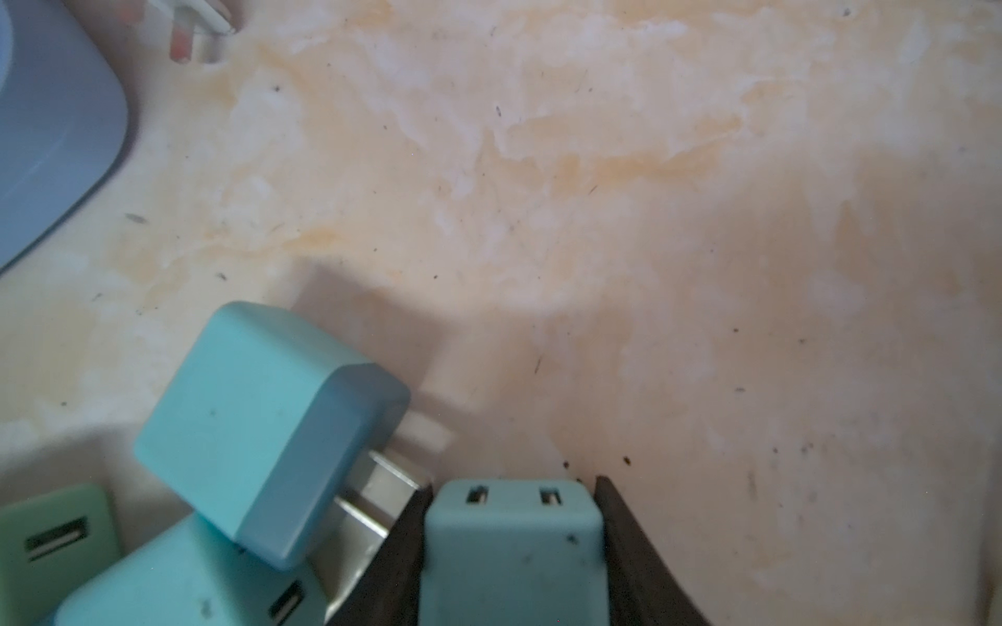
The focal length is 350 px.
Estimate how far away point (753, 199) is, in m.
0.106
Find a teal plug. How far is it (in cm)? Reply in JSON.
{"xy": [512, 547], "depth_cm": 7.3}
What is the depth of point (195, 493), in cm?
7.5
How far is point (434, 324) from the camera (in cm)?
10.4
